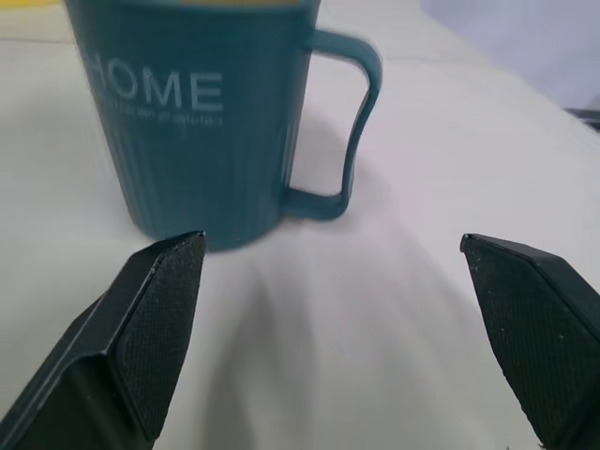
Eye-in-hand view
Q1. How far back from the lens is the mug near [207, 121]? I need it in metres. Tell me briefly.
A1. Measured from the camera, the mug near [207, 121] is 0.11 metres away.

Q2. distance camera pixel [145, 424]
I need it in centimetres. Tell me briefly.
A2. From the lens, pixel [145, 424] is about 6 centimetres away.

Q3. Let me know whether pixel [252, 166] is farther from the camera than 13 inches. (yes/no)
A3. No.

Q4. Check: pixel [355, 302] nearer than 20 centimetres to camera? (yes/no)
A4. Yes.

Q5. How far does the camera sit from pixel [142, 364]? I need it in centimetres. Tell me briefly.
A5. The distance between the lens and pixel [142, 364] is 6 centimetres.

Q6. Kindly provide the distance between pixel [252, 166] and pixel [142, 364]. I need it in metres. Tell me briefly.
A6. As the crow flies, pixel [252, 166] to pixel [142, 364] is 0.08 metres.

